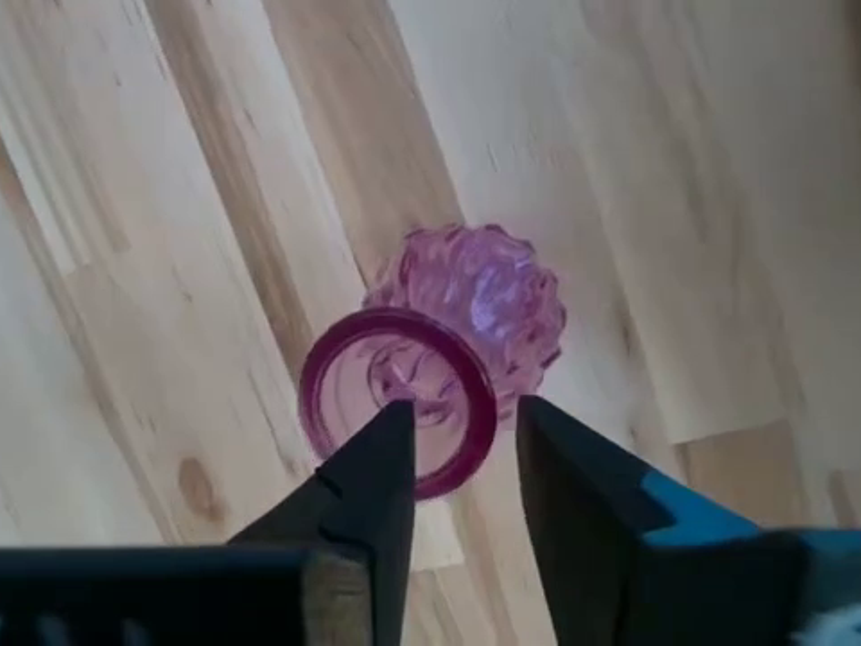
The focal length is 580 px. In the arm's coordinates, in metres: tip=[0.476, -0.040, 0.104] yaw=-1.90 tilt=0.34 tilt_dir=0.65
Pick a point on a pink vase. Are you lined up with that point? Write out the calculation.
Pink vase: pixel (445, 343)
Spot straight below the gripper: (470, 418)
Gap right in the picture ≈ -0.006 m
Gap up in the picture ≈ 0.014 m
Picture right, in the arm's axes = (cos(yaw), sin(yaw)) = (cos(-1.90), sin(-1.90)) = (-0.323, -0.946)
Picture up, in the arm's axes = (-sin(yaw), cos(yaw)) = (0.946, -0.323)
Move = gap right × picture right + gap up × picture up = -0.006 × (-0.323, -0.946) + 0.014 × (0.946, -0.323) = (0.015, 0.001) m
Goal = tip + move = (0.476, -0.040) + (0.015, 0.001) = (0.491, -0.039) m
Distance to move = √(0.015² + 0.001²) = 0.015 m
Lined up (within 0.02 m)? 0.015 < 0.02, so yes
